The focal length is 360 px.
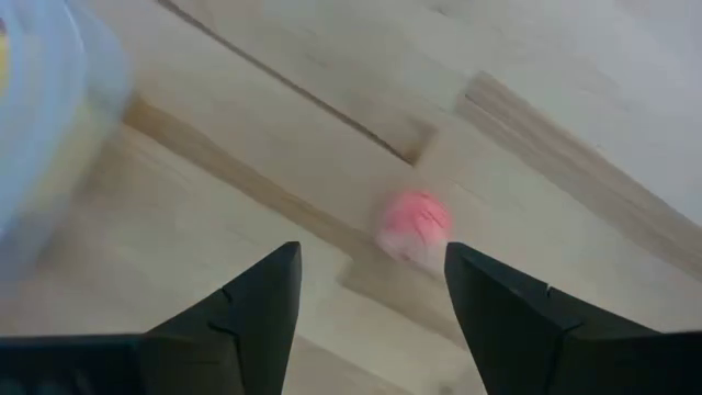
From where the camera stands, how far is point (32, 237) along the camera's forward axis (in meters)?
0.14

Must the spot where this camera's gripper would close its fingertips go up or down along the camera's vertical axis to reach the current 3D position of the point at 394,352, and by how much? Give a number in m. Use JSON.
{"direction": "down", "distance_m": 0.051}

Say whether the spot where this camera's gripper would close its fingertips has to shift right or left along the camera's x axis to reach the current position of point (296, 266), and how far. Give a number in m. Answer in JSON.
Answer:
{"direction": "left", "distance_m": 0.024}

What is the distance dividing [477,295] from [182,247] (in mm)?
114

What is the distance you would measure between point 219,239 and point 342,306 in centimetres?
5.8

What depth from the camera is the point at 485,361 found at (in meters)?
0.09

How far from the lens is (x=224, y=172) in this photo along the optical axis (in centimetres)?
13.7

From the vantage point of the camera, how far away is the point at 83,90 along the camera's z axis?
128 mm

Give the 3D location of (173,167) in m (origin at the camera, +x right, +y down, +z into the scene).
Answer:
(-0.067, -0.012, 0.136)

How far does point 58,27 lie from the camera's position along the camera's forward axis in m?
0.12

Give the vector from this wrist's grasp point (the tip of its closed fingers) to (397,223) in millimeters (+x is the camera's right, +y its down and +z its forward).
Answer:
(9, -8, 35)

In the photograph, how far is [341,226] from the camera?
14.4cm

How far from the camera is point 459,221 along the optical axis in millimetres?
145

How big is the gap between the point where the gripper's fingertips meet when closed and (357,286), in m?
0.05

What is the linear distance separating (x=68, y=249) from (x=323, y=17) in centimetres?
13.5

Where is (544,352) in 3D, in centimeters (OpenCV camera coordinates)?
(3.5, 2.8, 6.4)

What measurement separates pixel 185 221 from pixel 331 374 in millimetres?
93

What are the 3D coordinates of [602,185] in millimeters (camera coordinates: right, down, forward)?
(102, -5, 143)

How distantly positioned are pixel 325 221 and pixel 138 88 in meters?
0.08

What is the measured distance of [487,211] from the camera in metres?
0.14

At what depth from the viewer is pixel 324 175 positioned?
13.9cm

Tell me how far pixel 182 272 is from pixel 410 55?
12.4 cm
